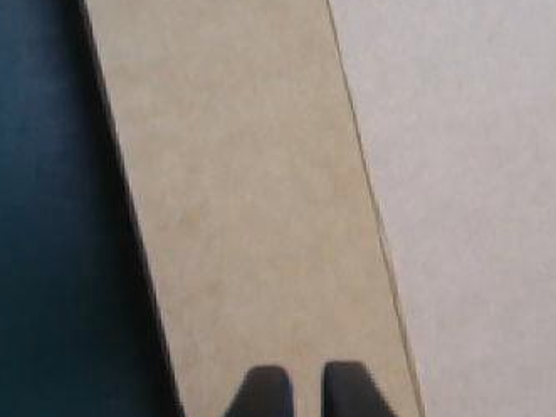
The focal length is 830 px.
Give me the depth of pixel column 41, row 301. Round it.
0.23 meters.

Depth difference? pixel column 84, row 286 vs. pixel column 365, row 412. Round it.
0.14 meters.

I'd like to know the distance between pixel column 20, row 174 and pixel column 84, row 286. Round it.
0.04 meters.

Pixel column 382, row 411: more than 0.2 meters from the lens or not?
Nope.

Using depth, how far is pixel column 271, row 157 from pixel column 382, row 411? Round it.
0.15 meters.

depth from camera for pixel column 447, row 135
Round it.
0.26 meters.

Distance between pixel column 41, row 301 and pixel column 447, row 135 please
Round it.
0.13 meters.

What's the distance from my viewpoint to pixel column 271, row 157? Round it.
0.24 meters.

